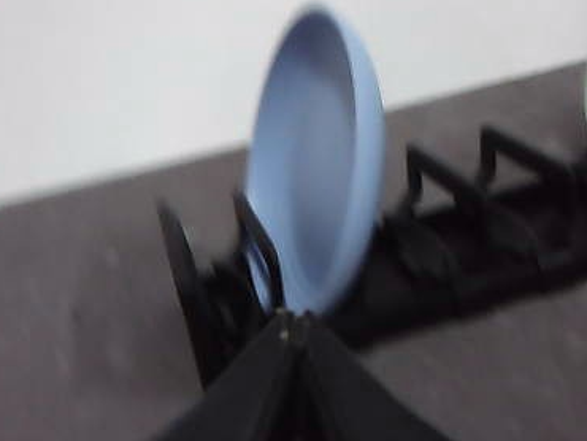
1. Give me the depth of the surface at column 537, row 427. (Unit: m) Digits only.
0.357
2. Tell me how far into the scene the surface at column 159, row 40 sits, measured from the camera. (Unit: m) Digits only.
0.741
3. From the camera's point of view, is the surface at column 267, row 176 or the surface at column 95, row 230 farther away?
surface at column 95, row 230
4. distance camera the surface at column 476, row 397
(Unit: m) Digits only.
0.382
